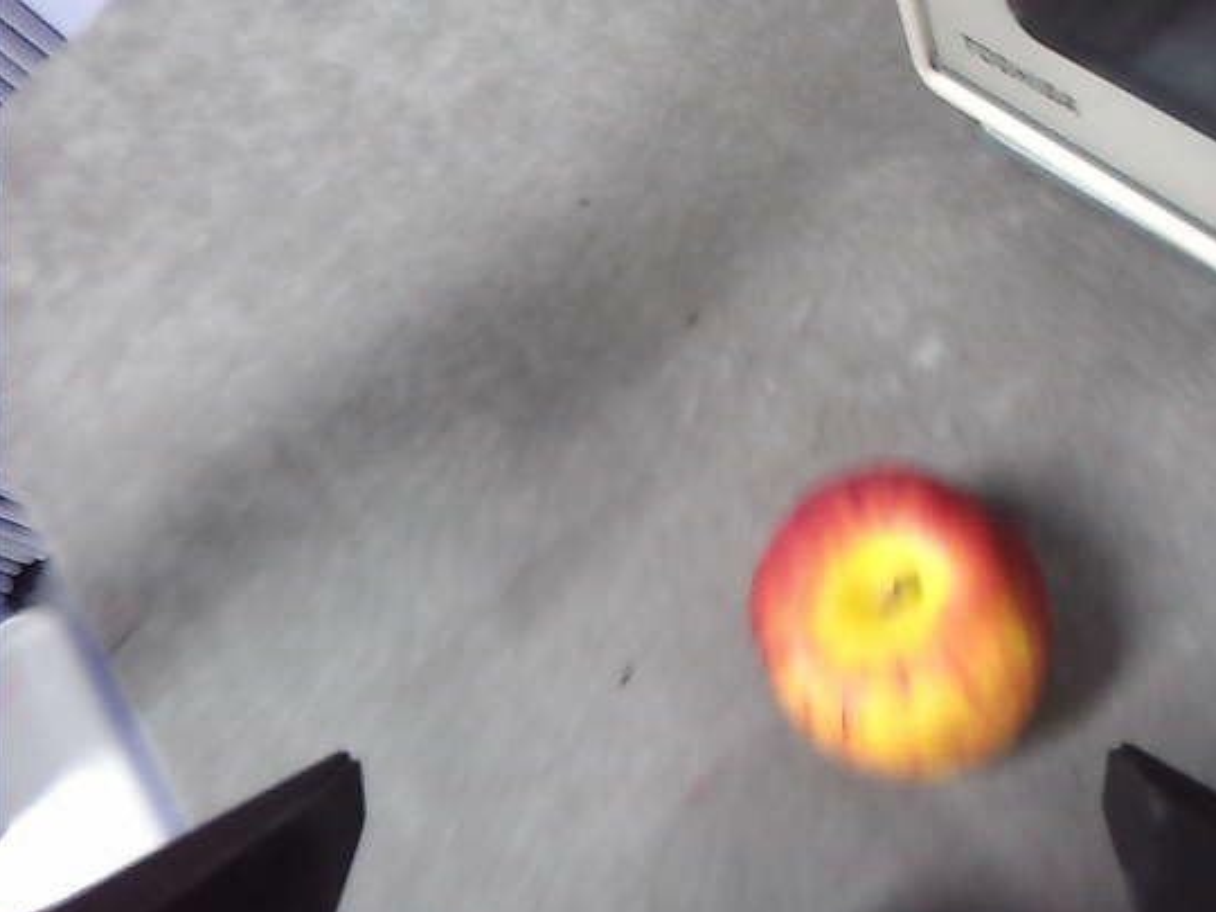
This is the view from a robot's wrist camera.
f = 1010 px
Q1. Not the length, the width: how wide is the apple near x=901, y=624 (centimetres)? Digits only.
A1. 7.2

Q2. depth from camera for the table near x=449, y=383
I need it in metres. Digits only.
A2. 0.378

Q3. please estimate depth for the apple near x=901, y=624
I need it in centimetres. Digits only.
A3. 22.9

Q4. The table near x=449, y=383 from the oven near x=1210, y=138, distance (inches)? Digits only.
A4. 10.3

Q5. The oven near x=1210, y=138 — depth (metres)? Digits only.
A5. 0.235

